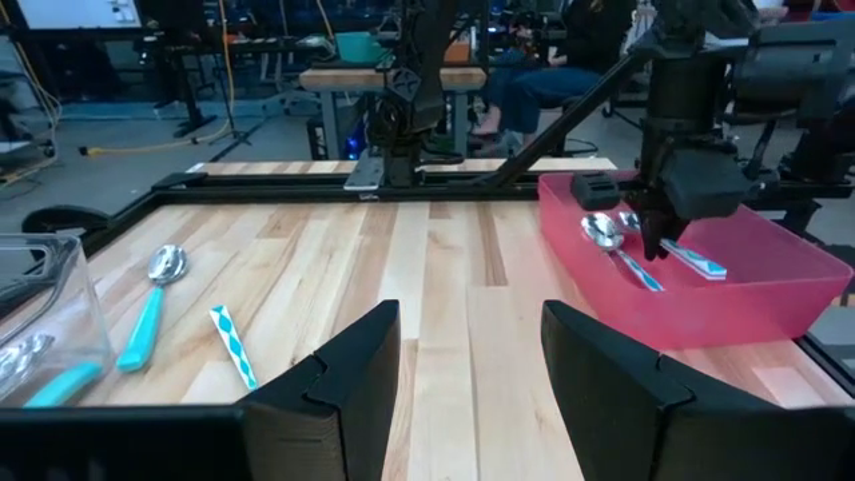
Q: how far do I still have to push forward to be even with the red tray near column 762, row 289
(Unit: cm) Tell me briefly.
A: Around 20.4 cm forward.
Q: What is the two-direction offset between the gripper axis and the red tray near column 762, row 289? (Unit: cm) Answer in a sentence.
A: It's 24.4 cm to the right and 9.0 cm down in the gripper's frame.
